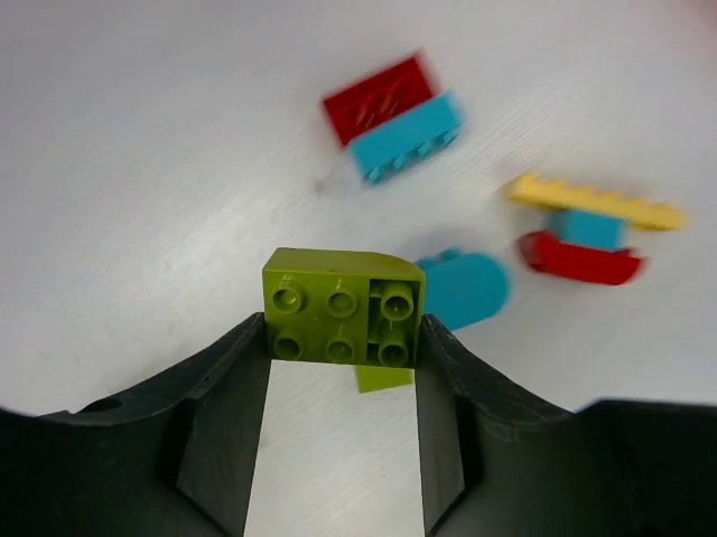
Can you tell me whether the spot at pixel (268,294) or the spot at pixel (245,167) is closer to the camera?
Of the spot at pixel (245,167) and the spot at pixel (268,294), the one nearer the lens is the spot at pixel (268,294).
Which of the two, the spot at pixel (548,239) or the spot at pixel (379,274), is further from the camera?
For the spot at pixel (548,239) versus the spot at pixel (379,274), the deeper object is the spot at pixel (548,239).
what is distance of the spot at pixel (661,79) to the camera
Along the camera's viewing axis, the spot at pixel (661,79) is 25.2 centimeters out.
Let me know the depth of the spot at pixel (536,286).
The spot at pixel (536,286) appears at a camera distance of 26.3 centimeters.
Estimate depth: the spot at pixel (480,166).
The depth of the spot at pixel (480,166) is 25.7 centimeters.
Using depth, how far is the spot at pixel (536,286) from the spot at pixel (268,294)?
The 3D distance between the spot at pixel (536,286) and the spot at pixel (268,294) comes to 19.2 centimeters.
